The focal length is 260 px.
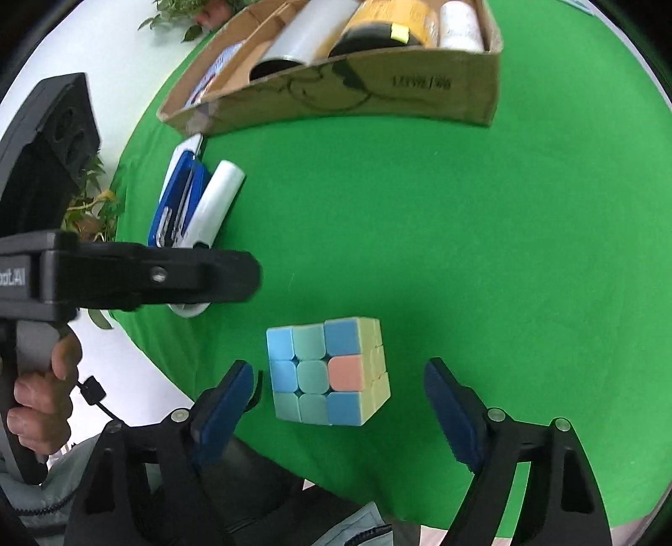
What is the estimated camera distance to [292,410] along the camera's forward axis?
0.455ft

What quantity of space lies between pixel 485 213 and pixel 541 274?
0.060 metres

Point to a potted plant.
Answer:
[95, 197]

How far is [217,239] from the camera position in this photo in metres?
0.252

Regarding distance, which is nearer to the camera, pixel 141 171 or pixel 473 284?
pixel 473 284

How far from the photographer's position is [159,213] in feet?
0.759

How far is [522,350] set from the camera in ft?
0.462

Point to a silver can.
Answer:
[301, 41]

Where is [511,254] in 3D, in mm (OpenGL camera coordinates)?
(122, 25, -150)

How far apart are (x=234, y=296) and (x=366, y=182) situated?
15.1cm

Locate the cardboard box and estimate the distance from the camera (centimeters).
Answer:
(358, 90), 17.2 centimeters

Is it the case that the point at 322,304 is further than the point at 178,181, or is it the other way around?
the point at 178,181

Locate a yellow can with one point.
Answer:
(386, 24)

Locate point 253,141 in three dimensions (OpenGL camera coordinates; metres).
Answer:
(-0.095, 0.170, -0.249)

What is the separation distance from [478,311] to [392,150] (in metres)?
0.145

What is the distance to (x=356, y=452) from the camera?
0.581 feet

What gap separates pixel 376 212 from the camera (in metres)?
0.191

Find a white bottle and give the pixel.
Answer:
(460, 24)

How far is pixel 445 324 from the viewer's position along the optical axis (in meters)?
0.165

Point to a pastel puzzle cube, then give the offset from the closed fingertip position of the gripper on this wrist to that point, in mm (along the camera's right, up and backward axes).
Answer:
(327, 371), offset (-6, -6, -4)

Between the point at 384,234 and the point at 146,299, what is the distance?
16.0 cm

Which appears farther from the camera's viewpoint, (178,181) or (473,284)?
(178,181)

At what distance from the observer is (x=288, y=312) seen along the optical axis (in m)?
0.212
